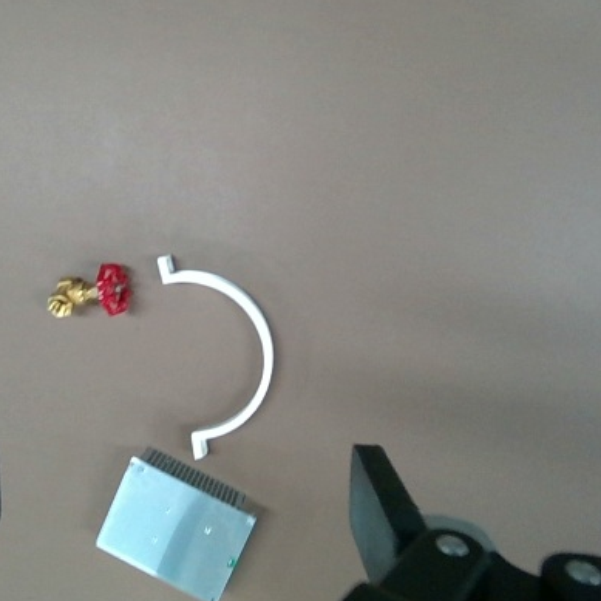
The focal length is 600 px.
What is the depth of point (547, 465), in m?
0.548
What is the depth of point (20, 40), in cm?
61.2
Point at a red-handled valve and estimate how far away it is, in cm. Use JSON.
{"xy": [93, 292], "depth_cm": 58.5}
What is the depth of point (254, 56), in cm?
57.6
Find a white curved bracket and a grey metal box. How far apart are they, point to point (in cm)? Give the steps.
White curved bracket: at (268, 353), depth ~ 56.8 cm
Grey metal box: at (176, 529), depth ~ 56.5 cm
Offset in the image plane ~ 18.8 cm
Depth offset = 56.8 - 56.5 = 0.3 cm
Straight-line distance = sqrt(offset in the image plane**2 + depth offset**2) = sqrt(18.8**2 + 0.3**2) = 18.8 cm
